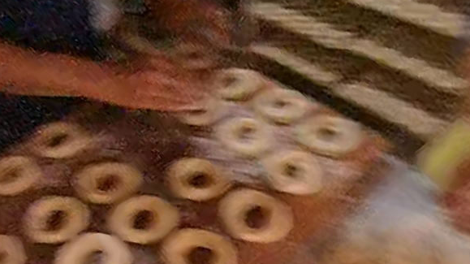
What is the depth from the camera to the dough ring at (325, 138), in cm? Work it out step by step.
Opposite edges: (294, 128), (363, 141)
Actual span across the line of sight: about 10.6 cm
Span in pixels = sqrt((363 - 294)^2 + (141 - 128)^2) = 70 px
Focal length: about 510 px
Depth = focal length * actual span / span in pixels = 510 * 10.6 / 70 = 77.2 cm
